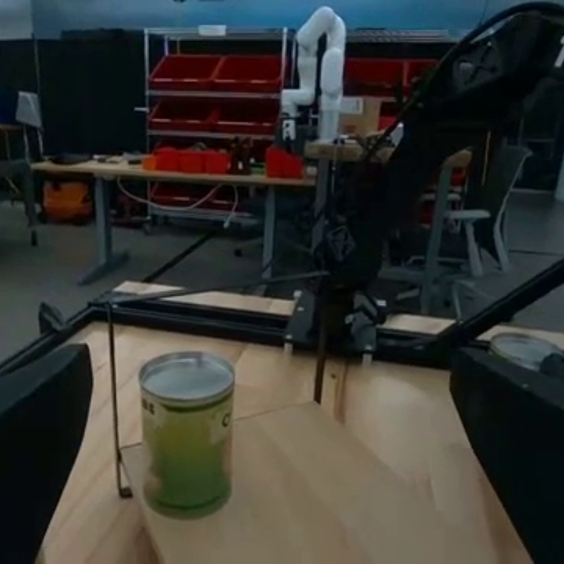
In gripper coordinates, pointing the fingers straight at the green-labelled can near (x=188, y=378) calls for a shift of 5 cm to the left and 12 cm down.
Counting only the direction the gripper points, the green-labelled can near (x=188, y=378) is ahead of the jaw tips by 21 cm.
